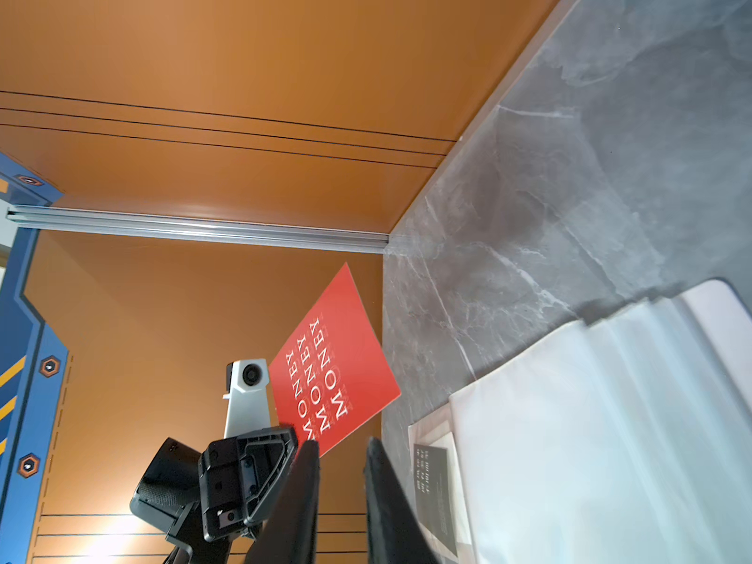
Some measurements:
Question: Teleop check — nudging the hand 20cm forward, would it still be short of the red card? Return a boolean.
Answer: False

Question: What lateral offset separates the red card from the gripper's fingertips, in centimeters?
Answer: 0.9cm left.

